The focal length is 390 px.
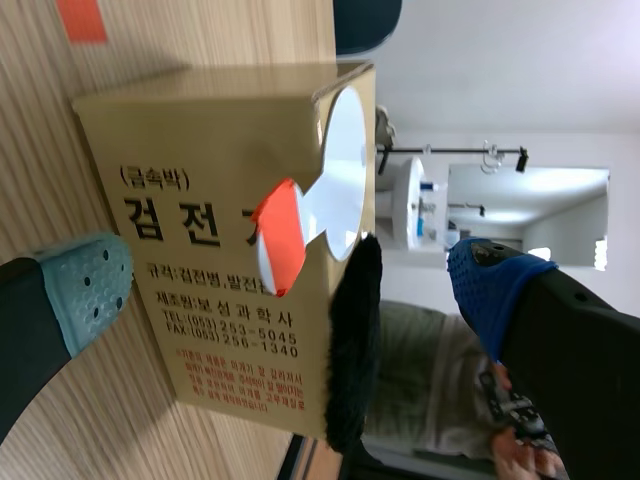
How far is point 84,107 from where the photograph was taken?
150 millimetres

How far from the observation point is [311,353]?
0.17 metres

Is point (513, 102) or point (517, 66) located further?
point (513, 102)

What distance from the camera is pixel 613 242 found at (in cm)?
206.8

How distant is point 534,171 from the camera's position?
224.9 cm

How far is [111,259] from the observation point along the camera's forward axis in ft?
0.33

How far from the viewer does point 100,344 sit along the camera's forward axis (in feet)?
0.58

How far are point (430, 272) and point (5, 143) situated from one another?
2298 mm

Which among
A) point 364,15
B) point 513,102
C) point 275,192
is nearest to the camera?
point 275,192

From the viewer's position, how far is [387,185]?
7.786 feet

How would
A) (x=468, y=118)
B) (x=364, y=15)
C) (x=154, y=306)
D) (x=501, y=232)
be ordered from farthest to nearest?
(x=501, y=232) → (x=468, y=118) → (x=364, y=15) → (x=154, y=306)

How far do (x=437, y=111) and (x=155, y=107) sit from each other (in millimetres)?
2156

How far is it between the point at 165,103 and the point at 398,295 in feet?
7.63

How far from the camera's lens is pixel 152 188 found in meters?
0.16

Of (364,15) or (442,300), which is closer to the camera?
(364,15)

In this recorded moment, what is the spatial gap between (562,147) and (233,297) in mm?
2480

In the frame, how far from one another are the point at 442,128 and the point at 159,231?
236.2 cm

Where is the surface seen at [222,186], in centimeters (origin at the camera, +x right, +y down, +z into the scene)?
(-3.9, -1.9, 14.7)

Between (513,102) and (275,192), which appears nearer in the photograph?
(275,192)

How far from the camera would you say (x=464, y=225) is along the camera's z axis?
252.1 cm

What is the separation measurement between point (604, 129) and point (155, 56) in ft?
8.20

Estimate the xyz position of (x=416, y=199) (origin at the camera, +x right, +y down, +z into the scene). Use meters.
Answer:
(0.527, -0.222, 2.285)

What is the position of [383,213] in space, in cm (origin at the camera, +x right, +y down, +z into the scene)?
(33.5, -14.1, 229.5)
